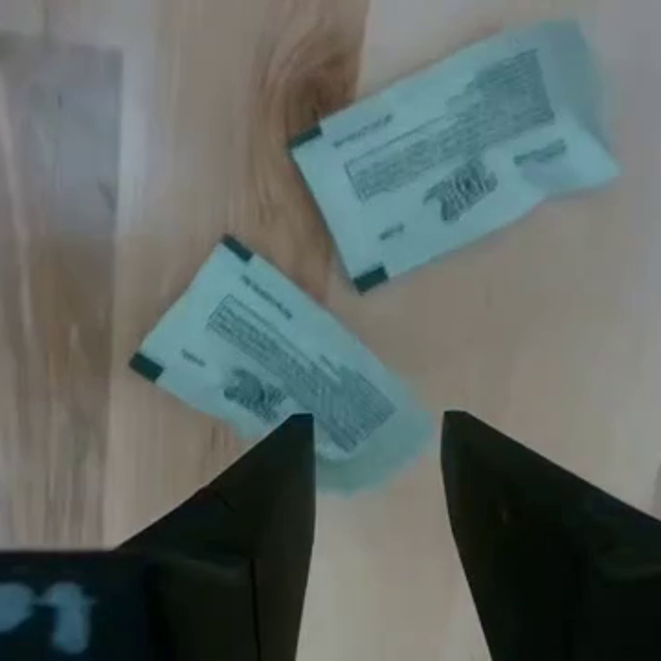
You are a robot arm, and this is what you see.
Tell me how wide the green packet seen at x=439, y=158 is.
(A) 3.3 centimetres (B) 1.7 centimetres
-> (A)
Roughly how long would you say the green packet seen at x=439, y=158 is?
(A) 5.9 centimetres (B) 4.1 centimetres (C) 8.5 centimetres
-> (A)
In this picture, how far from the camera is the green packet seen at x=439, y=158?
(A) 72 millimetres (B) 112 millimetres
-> (B)
